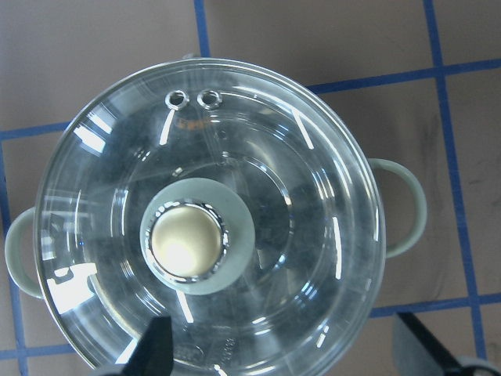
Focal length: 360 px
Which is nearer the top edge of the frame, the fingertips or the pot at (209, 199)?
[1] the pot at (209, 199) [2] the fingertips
1
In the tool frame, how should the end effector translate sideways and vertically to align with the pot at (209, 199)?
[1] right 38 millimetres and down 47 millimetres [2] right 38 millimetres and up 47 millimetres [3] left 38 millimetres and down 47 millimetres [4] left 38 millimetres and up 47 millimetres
4
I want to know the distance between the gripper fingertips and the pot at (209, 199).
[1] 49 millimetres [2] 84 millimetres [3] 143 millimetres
2
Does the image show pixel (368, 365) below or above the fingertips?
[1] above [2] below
2
